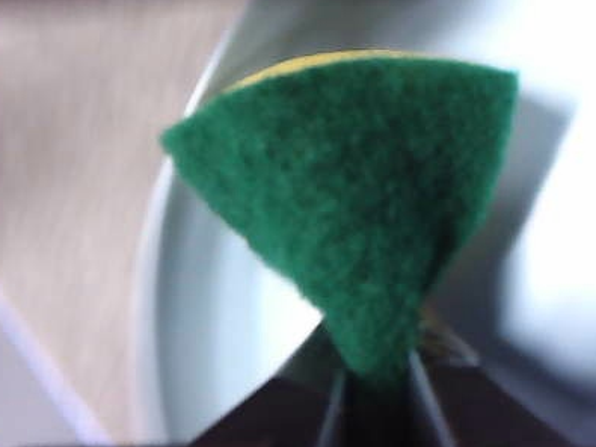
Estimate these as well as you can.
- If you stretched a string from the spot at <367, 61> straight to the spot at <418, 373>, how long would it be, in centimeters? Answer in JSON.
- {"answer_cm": 4.8}
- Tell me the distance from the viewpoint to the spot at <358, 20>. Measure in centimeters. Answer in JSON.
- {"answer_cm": 21.5}
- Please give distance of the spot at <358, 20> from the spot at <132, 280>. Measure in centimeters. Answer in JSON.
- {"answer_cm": 16.2}
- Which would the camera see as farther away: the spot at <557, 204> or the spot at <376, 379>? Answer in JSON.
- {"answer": "spot at <557, 204>"}
